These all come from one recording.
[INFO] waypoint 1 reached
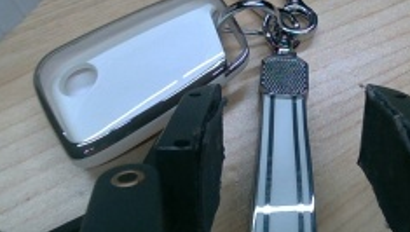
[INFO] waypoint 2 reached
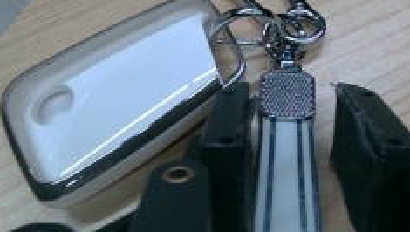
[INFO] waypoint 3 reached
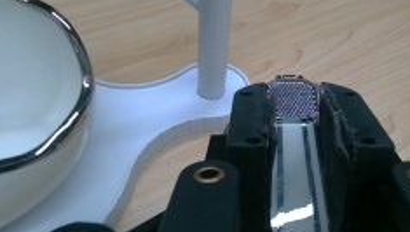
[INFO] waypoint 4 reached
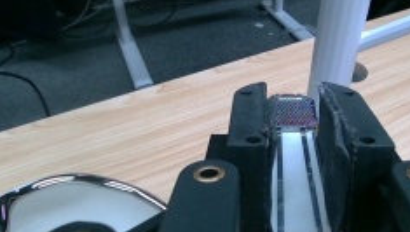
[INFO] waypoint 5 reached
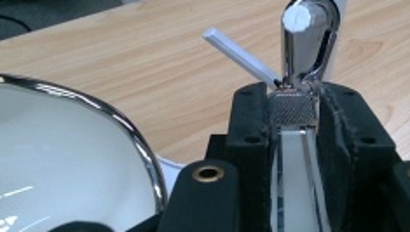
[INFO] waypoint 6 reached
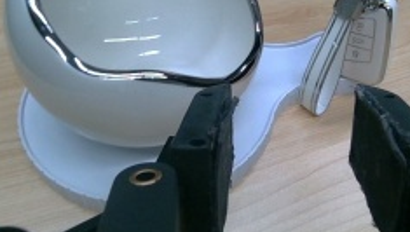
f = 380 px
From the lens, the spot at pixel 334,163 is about 24.1 cm away.
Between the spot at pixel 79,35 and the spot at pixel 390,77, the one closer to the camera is the spot at pixel 79,35.
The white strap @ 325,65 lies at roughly 24.4 cm from the camera.
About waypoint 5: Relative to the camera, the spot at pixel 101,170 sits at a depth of 20.6 cm.
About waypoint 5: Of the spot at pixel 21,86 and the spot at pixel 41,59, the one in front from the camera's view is the spot at pixel 21,86.
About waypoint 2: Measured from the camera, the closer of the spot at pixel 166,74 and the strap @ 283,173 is the strap @ 283,173.
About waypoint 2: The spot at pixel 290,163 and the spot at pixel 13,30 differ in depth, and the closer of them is the spot at pixel 290,163.
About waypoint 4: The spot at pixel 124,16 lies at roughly 158.1 cm from the camera.
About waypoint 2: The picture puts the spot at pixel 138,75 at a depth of 11.1 cm.
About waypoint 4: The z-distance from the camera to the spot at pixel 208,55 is 160.0 cm.
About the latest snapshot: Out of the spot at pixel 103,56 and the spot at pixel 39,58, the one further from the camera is the spot at pixel 103,56.
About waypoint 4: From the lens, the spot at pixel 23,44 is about 175.0 cm away.
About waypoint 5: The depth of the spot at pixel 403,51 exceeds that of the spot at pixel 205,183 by 23.7 cm.
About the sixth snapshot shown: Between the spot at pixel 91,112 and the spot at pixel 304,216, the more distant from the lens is the spot at pixel 304,216.
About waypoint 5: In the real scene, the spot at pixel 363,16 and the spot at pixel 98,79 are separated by 24.7 cm, point to point.
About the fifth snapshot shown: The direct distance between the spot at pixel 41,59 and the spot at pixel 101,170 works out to 18.1 cm.
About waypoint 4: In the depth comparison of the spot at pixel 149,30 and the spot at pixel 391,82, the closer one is the spot at pixel 391,82.
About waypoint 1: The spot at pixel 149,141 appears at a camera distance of 12.4 cm.
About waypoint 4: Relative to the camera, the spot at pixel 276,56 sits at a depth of 47.8 cm.
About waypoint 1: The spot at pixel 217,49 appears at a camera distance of 12.4 cm.
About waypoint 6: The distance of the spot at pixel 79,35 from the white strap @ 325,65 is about 15.5 cm.
